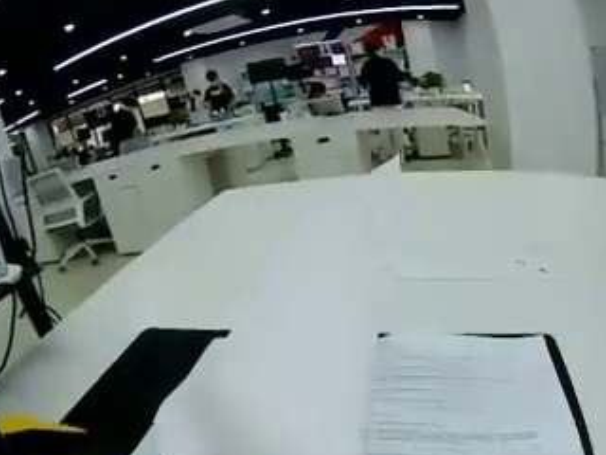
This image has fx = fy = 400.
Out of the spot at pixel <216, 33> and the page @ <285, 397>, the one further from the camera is the spot at pixel <216, 33>.
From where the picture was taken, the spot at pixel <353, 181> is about 103.6 cm away.
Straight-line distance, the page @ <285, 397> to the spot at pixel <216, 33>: 640.3 cm.
